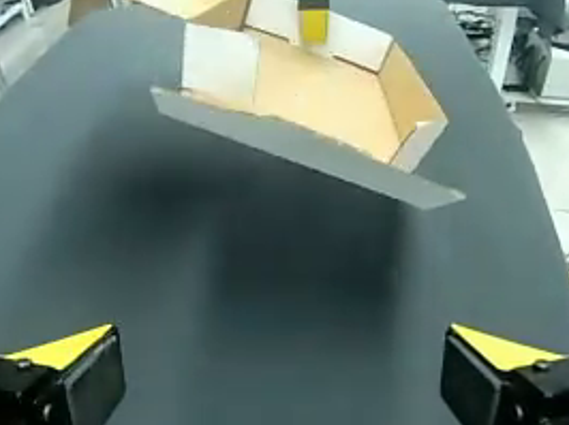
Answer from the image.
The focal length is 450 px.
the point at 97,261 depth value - 14.3 in
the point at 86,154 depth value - 18.2 in
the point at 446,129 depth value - 17.5 in
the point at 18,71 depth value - 88.0 in
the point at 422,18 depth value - 24.9 in
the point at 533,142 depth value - 59.5 in
